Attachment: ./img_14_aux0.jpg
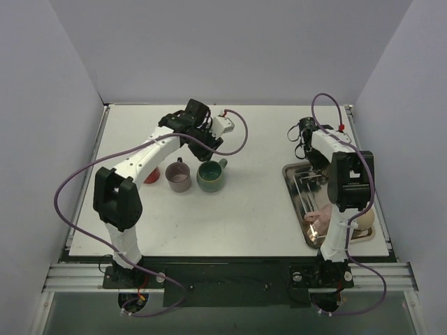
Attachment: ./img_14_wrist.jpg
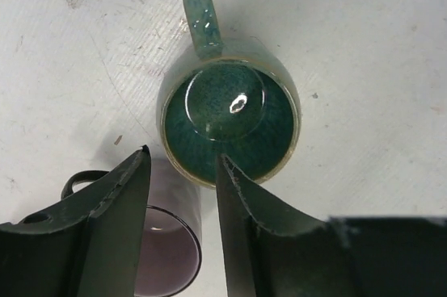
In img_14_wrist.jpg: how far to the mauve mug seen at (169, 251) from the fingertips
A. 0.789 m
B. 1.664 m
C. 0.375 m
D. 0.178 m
D.
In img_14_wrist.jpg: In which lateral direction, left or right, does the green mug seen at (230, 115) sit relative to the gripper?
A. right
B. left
A.
